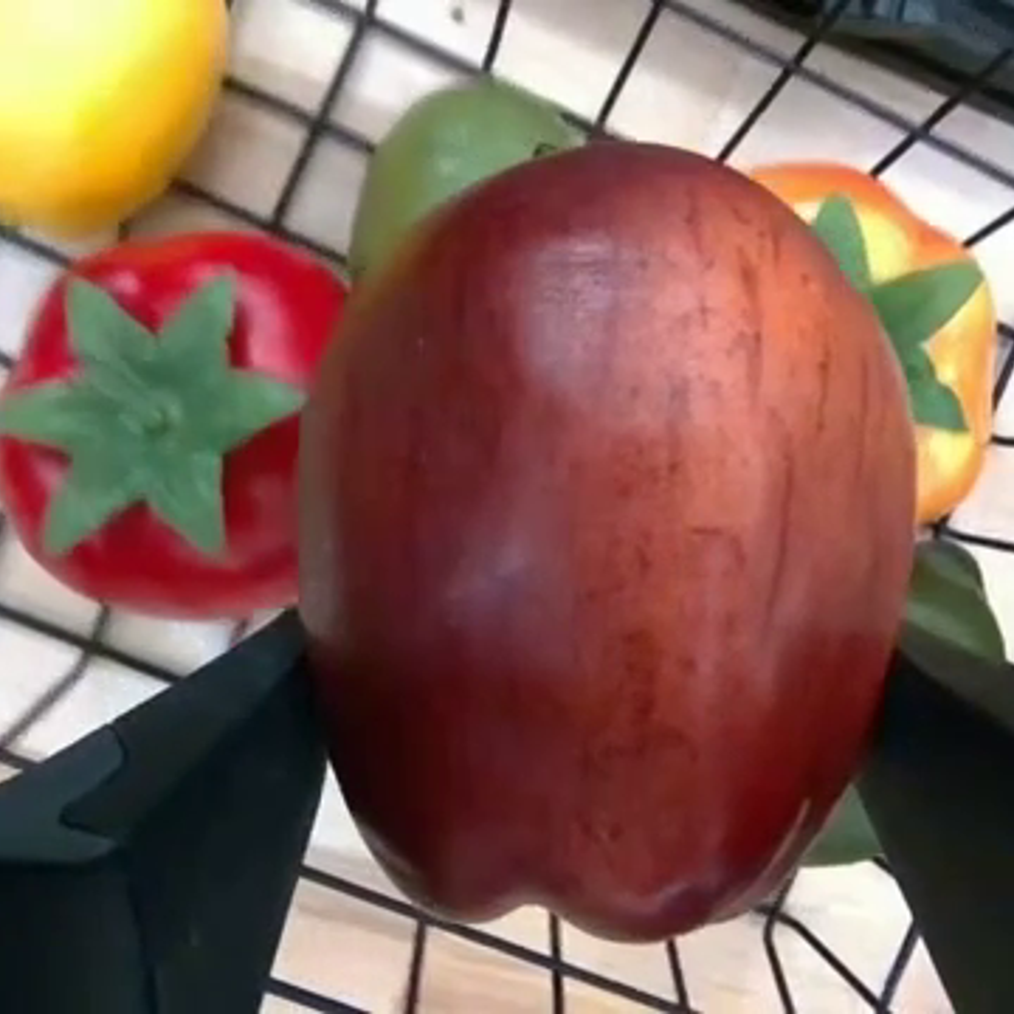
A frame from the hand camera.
Hey, how wide's the dark red apple at x=609, y=536?
Answer:
approximately 56 mm
Tell me the distance from the camera to the dark red apple at x=609, y=536.
Answer:
approximately 71 mm
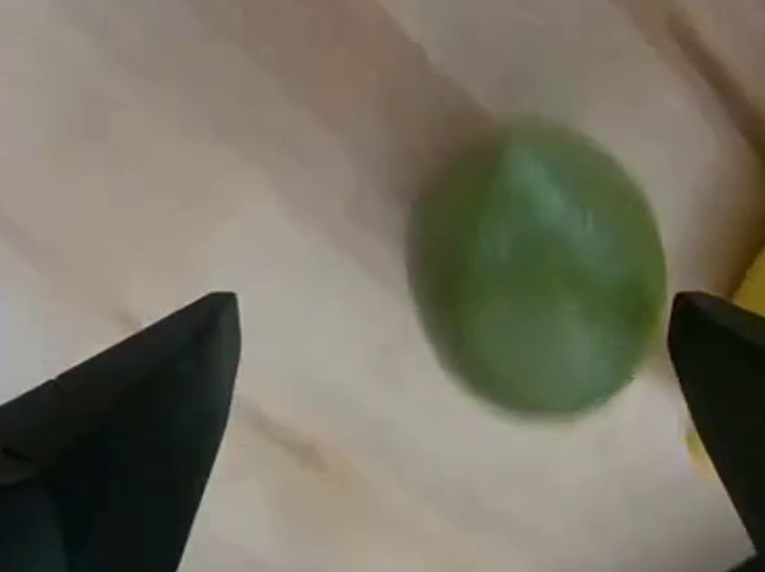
Hey, how wide's the round green fruit at x=537, y=269?
Answer:
approximately 58 mm
Tell me the distance from the camera to the round green fruit at x=537, y=269.
Answer:
approximately 139 mm
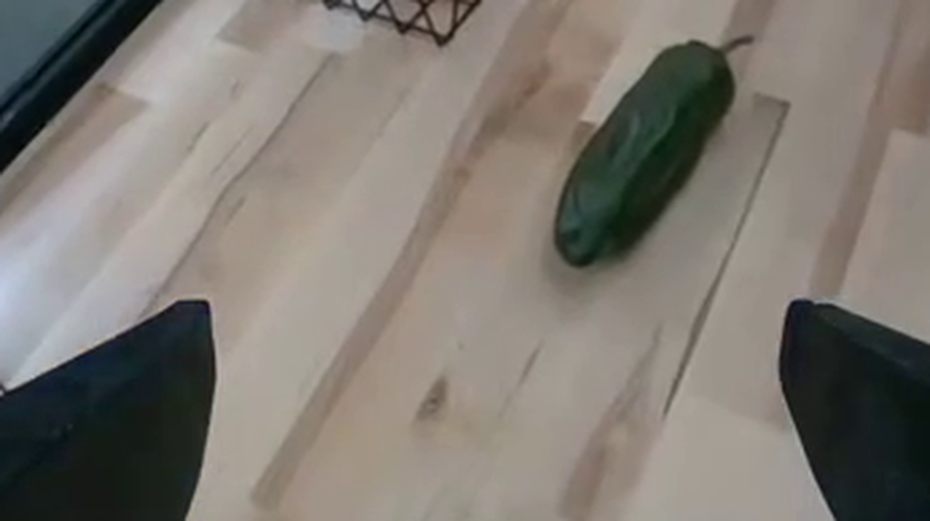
Hey, how wide's the cucumber at x=646, y=151?
Answer:
approximately 43 mm
Tell me the distance from the camera to the cucumber at x=646, y=151.
Answer:
approximately 365 mm
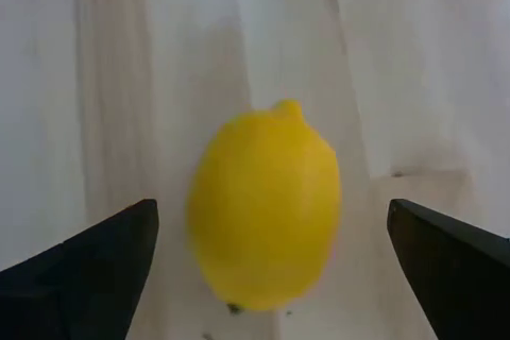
Hey, how wide's the lemon at x=265, y=204?
Answer:
approximately 49 mm
Tell me the distance from the camera to the lemon at x=265, y=204.
Answer:
approximately 98 mm
